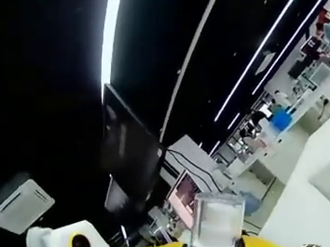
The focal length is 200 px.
the spot at pixel 130,88 depth (from camera) - 2.87 m.
camera range to the spot at pixel 280,137 - 2.39 m.
direct distance the spot at pixel 280,137–the spot at pixel 249,200 - 1.36 m.
the spot at pixel 235,208 distance from lens - 0.09 m.
depth diff the spot at pixel 255,92 - the spot at pixel 207,23 - 2.59 m.
